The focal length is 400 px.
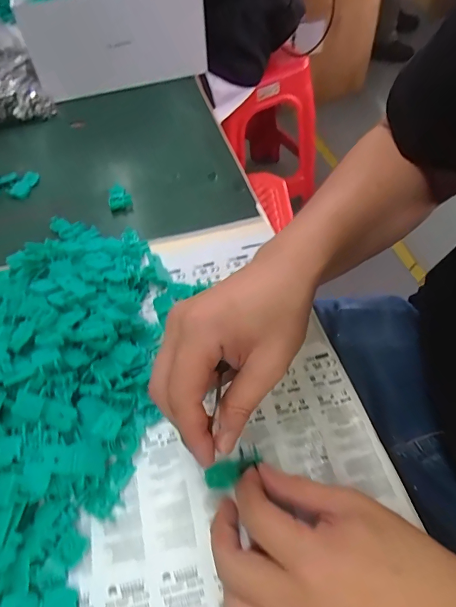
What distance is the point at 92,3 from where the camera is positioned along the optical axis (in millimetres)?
532

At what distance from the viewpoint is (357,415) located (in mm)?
307

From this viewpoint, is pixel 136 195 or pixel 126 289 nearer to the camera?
pixel 126 289

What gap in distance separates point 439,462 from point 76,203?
1.546 ft

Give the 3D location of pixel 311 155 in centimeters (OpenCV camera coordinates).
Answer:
(27.6, -48.6, 140.8)

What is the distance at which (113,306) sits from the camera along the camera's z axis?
332 millimetres

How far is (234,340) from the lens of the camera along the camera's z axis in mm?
223

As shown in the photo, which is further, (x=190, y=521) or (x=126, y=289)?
(x=126, y=289)

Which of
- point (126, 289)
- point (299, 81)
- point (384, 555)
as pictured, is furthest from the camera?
point (299, 81)

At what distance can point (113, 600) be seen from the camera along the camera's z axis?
234 millimetres

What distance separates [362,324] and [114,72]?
508 mm

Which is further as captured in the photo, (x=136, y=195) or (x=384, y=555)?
(x=136, y=195)

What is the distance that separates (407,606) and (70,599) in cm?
19.4

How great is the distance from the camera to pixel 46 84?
22.92 inches

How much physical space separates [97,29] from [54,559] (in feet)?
1.997

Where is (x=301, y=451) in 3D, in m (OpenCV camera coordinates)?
(0.054, 0.112, 0.291)

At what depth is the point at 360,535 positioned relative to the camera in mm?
207

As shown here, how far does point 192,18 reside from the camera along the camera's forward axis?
0.614 m

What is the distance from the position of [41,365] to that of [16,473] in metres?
0.075

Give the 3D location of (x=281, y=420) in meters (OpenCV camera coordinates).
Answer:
(0.040, 0.093, 0.305)

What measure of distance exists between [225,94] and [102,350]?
3.268 ft

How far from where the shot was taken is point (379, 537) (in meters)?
0.209

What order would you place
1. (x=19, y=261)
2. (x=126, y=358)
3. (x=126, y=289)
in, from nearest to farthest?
(x=126, y=358) → (x=126, y=289) → (x=19, y=261)
